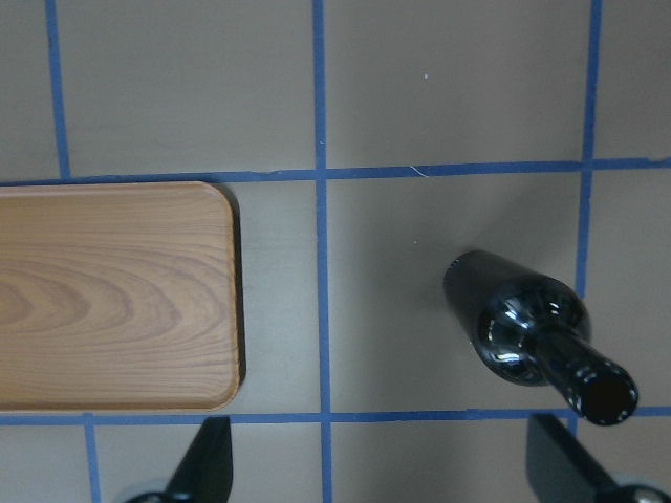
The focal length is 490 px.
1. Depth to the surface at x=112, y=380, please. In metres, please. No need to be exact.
about 0.49 m
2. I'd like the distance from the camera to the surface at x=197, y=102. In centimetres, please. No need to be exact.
about 45 cm
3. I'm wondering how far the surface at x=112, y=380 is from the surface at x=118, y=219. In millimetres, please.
about 164 mm
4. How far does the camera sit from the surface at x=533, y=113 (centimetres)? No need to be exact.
about 44 cm
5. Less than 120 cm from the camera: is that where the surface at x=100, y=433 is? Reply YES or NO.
YES
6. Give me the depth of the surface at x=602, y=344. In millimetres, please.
about 470 mm
